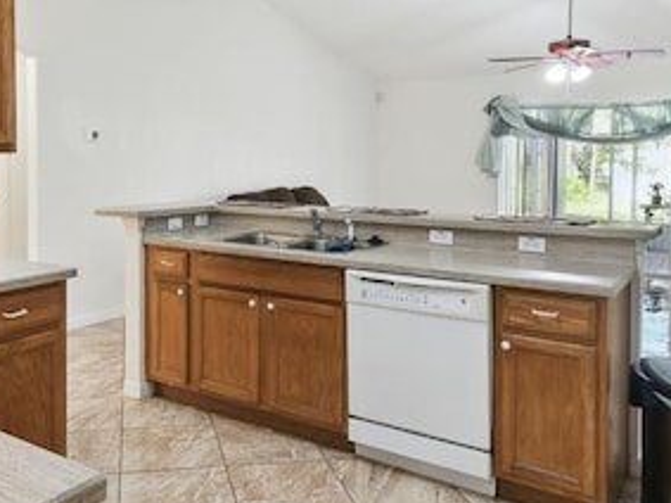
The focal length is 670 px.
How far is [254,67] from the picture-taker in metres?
6.66

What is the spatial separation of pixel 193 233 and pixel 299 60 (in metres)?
4.15

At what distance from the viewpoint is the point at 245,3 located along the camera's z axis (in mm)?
6438

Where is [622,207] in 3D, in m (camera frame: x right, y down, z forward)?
(3.17, -0.56, 8.16)

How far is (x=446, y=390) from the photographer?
2855mm

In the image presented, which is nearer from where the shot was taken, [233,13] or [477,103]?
[233,13]

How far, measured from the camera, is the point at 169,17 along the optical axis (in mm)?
5536

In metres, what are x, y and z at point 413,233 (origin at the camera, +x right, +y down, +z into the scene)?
(0.37, -0.11, 3.46)

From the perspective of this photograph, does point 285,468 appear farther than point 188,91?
No

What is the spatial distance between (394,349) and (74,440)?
1.57 m

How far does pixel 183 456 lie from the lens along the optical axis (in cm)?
309

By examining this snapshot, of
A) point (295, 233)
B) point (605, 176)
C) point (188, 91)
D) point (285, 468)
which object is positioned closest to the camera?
point (285, 468)

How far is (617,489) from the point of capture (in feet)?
9.45

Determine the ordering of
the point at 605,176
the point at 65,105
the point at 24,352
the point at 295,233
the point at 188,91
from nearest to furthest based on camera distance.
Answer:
the point at 24,352
the point at 295,233
the point at 65,105
the point at 188,91
the point at 605,176

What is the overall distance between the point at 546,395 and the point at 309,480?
101 centimetres

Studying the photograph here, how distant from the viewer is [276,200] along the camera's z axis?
21.2 ft

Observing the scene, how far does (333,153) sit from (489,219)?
508 cm

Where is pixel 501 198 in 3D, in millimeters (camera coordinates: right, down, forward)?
(1929, -687, 8432)

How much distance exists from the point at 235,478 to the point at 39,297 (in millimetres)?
1133

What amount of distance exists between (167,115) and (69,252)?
60.7 inches

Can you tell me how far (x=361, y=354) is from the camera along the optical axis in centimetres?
302

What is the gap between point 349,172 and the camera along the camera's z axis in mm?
8580
